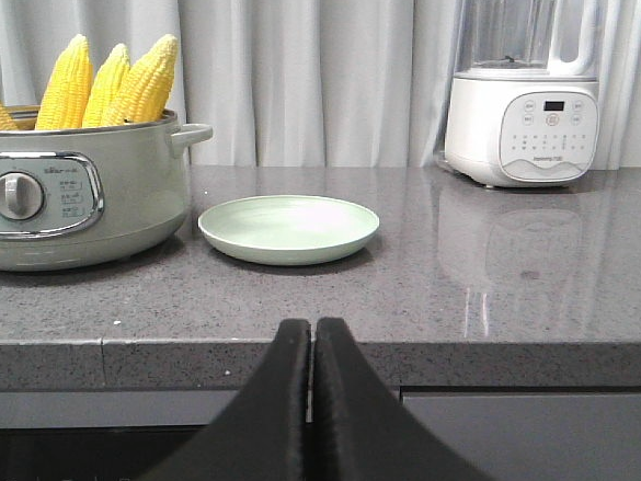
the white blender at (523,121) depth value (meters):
0.776
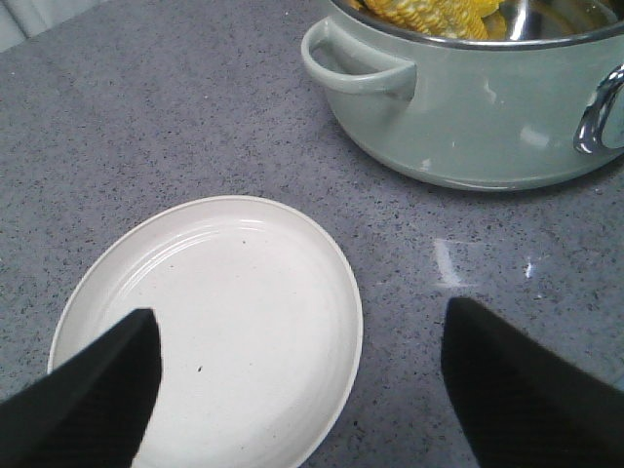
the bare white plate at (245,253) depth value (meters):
0.343
